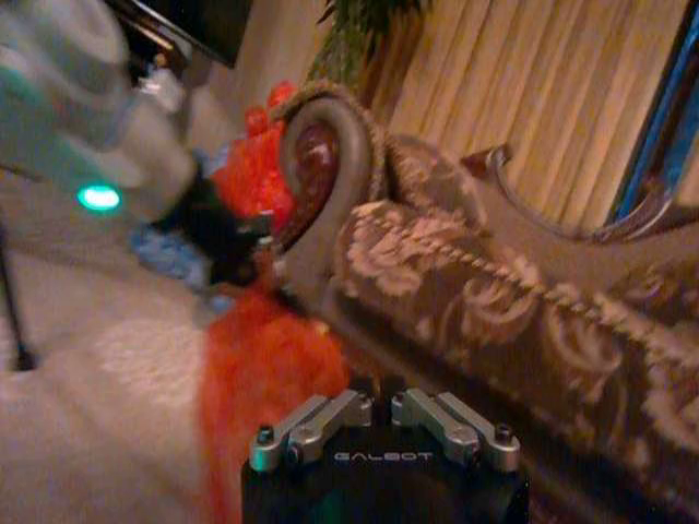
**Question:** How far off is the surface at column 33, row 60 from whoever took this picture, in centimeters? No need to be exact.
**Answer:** Close to 22 cm.

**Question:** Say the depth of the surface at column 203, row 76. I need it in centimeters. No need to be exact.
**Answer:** It's about 219 cm away.

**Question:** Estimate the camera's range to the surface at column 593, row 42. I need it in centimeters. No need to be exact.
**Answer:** Around 200 cm.

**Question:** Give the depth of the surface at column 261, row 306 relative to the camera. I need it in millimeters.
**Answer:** Its depth is about 384 mm.

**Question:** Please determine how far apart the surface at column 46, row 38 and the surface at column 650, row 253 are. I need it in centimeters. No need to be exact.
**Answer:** The distance is about 178 cm.

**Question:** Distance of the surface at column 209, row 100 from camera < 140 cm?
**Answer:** no

